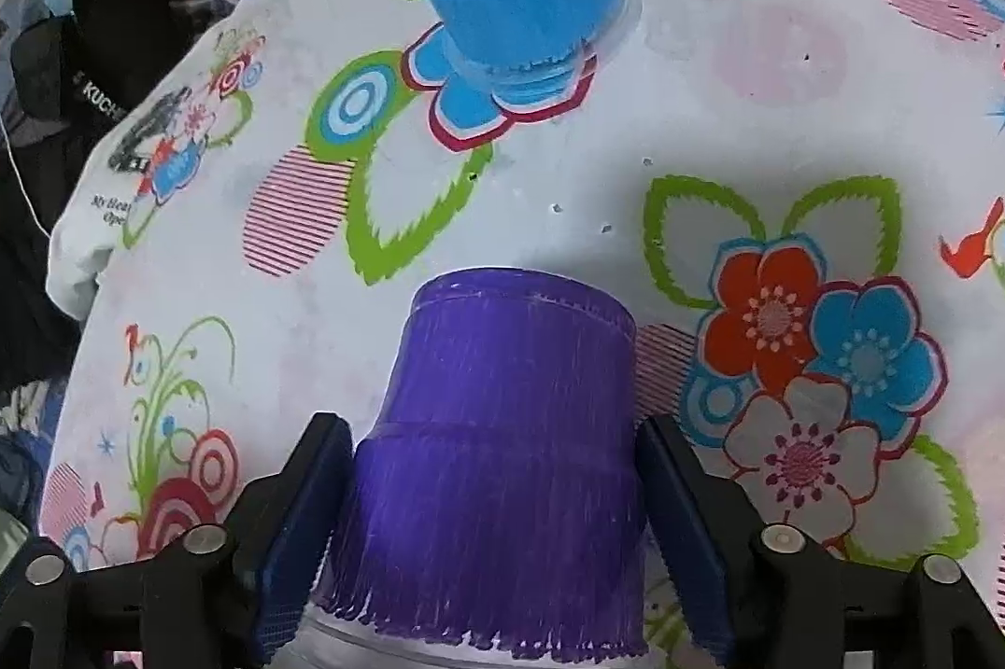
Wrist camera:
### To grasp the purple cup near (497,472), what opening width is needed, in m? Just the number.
0.051

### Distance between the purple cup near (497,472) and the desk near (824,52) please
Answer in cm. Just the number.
16.4

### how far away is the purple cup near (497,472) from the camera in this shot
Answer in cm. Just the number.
9.1

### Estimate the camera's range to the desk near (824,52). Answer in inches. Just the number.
6.1

